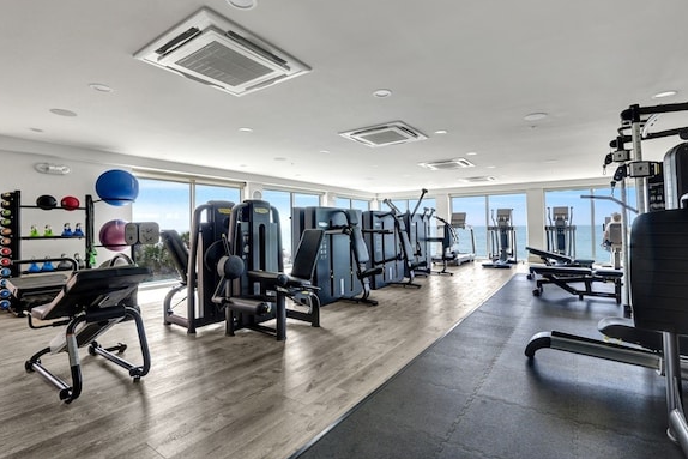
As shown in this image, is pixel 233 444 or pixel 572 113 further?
pixel 572 113

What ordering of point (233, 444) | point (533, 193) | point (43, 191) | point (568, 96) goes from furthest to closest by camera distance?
1. point (533, 193)
2. point (43, 191)
3. point (568, 96)
4. point (233, 444)

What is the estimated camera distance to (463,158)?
7.04 metres

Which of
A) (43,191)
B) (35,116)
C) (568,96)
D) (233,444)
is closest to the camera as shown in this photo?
(233,444)

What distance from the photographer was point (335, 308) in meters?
5.05

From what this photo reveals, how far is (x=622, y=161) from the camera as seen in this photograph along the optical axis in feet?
9.09

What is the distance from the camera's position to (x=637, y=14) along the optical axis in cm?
218

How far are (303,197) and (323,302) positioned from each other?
20.7 feet

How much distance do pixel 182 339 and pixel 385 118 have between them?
363cm

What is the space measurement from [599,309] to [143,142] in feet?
24.4

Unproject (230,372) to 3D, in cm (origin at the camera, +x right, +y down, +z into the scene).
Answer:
(-95, 120, 285)

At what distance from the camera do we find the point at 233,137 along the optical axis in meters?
5.28

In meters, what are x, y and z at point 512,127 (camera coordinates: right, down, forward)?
(2.51, -1.52, 4.82)

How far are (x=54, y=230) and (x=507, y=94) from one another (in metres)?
7.13

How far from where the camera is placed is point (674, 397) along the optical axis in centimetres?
175

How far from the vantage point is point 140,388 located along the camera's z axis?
2.61 m

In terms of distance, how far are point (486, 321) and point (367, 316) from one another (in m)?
1.52

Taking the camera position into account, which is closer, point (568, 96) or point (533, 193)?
point (568, 96)

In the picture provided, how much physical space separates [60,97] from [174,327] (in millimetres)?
2852

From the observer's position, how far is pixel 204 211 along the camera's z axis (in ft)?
14.7

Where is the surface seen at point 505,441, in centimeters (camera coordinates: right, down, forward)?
(91, 119, 183)

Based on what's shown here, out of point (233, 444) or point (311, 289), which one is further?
point (311, 289)

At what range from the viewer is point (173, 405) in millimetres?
2350
